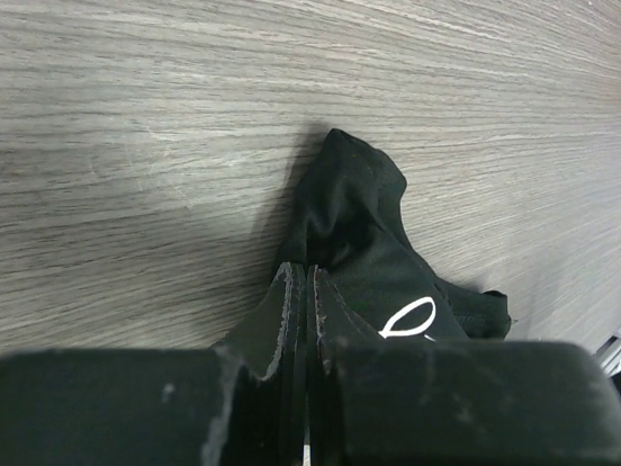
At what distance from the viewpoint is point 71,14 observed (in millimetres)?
102

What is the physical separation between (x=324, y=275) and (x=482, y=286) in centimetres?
19.4

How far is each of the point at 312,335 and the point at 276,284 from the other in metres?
0.038

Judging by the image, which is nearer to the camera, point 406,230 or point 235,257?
point 235,257

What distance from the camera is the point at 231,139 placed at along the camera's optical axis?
139mm

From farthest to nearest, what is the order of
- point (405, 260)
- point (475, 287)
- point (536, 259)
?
point (536, 259) > point (475, 287) > point (405, 260)

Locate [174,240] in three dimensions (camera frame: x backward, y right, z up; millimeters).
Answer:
(-136, -42, -2)

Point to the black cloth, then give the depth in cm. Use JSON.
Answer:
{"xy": [365, 216], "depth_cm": 17.2}

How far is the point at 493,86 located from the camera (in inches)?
9.22

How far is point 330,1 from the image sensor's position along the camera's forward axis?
15.0cm

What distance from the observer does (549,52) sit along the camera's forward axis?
0.267 m

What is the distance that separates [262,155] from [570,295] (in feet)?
1.349

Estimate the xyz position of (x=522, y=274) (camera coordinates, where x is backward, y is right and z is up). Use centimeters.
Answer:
(-33.5, 16.2, -3.1)

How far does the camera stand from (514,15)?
229 mm

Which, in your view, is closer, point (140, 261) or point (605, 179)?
point (140, 261)

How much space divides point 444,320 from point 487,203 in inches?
4.02

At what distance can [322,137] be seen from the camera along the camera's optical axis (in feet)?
0.539

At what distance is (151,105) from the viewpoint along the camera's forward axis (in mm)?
120
